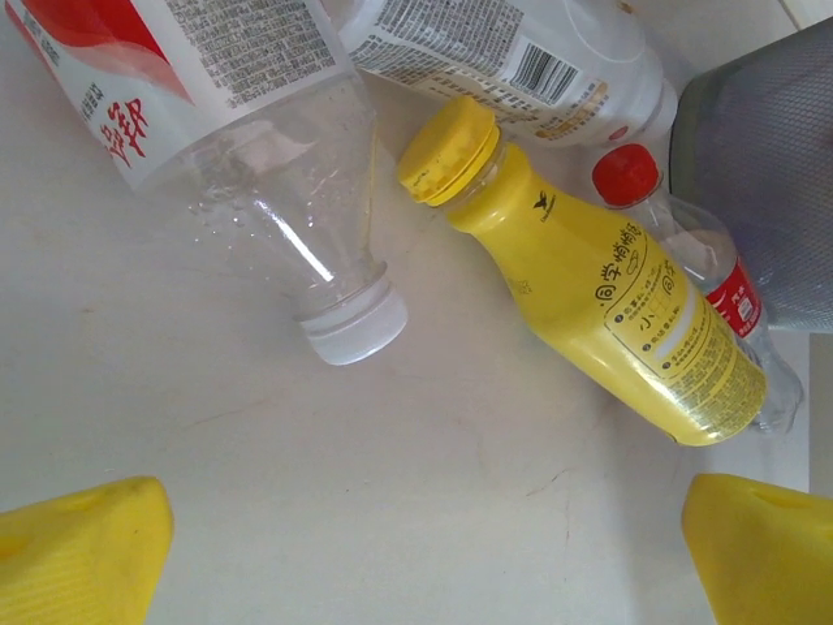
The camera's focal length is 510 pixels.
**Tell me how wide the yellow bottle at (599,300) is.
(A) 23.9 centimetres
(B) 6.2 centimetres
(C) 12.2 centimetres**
B

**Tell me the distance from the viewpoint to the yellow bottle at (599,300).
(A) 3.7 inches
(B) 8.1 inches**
B

